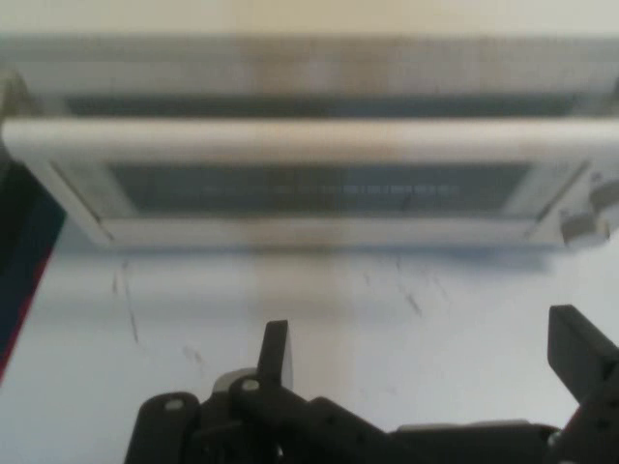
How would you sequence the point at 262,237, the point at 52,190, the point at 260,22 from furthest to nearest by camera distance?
the point at 262,237
the point at 52,190
the point at 260,22

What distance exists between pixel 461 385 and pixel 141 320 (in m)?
0.308

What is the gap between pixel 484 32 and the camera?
319 millimetres

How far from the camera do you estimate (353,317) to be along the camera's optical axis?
0.570 metres

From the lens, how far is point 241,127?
316 mm

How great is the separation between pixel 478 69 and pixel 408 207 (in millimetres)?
222

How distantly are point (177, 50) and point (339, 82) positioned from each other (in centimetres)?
9.4

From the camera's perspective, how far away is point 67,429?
1.718 feet

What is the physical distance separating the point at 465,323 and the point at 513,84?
28.6 centimetres

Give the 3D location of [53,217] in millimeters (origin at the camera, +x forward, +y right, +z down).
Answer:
(602, -262, -15)

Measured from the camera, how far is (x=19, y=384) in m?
0.537

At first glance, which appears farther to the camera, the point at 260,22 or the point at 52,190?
the point at 52,190

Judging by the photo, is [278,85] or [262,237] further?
[262,237]

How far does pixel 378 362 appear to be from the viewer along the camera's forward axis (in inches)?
21.85

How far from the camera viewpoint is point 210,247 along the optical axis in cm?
59.0

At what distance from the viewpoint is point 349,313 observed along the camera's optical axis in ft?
1.875

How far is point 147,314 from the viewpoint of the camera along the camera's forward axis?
0.564 metres

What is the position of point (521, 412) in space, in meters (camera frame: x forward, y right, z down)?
(0.543, 0.195, 0.167)

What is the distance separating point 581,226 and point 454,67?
0.255m

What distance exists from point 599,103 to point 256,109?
21.3 centimetres

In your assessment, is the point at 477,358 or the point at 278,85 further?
the point at 477,358

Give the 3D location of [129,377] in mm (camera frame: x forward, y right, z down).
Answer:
(542, -166, 135)

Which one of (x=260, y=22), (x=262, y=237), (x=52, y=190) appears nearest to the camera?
(x=260, y=22)
